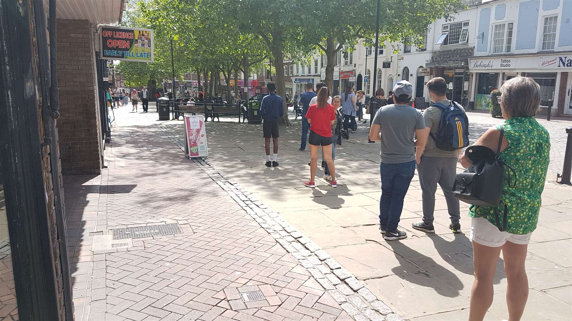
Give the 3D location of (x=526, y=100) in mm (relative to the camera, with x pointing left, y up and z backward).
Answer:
(-1541, 385, -2680)

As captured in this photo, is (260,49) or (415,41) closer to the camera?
(415,41)

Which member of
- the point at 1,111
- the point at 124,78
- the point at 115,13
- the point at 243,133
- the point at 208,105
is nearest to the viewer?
the point at 1,111

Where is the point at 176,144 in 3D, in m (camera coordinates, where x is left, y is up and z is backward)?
(3.46, 0.50, -13.18)

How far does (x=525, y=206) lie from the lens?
2.69 m

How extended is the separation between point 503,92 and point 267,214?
12.3 feet

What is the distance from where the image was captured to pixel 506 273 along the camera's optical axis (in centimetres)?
292

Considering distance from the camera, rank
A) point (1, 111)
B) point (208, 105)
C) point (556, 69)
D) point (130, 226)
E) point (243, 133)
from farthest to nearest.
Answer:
point (556, 69) → point (208, 105) → point (243, 133) → point (130, 226) → point (1, 111)

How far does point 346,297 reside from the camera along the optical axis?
3.66 metres

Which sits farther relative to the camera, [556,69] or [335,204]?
[556,69]

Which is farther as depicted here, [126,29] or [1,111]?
[126,29]

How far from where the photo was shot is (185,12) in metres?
18.1

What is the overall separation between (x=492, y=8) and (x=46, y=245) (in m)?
34.9

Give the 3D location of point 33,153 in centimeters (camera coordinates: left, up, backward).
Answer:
(102, 3, -169)

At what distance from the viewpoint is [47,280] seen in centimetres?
185

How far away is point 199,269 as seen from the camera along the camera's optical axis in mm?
4102

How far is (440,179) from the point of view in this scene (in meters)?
5.05

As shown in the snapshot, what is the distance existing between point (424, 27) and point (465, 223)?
640 inches

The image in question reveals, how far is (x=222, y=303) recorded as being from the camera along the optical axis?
3477mm

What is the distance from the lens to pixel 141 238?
4918 mm

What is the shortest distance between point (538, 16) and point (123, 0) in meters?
28.4

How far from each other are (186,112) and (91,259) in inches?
733

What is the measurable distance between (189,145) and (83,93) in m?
2.80
